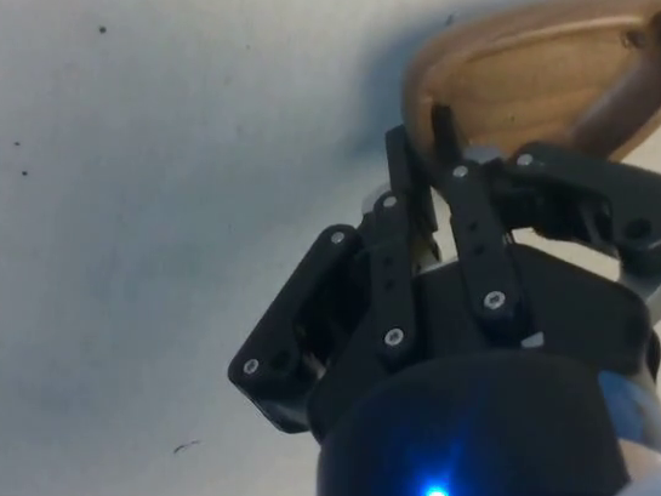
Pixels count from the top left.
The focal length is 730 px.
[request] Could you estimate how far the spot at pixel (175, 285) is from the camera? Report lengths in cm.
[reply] 31.7 cm
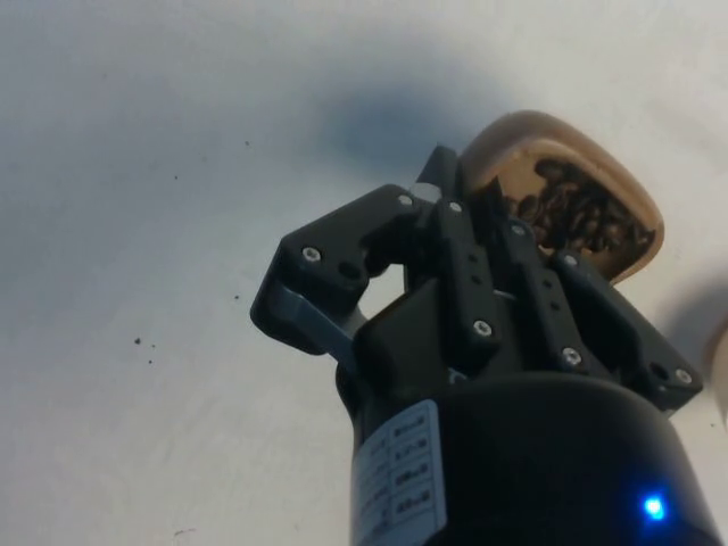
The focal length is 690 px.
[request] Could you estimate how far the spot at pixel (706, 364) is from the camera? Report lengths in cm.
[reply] 45.0 cm
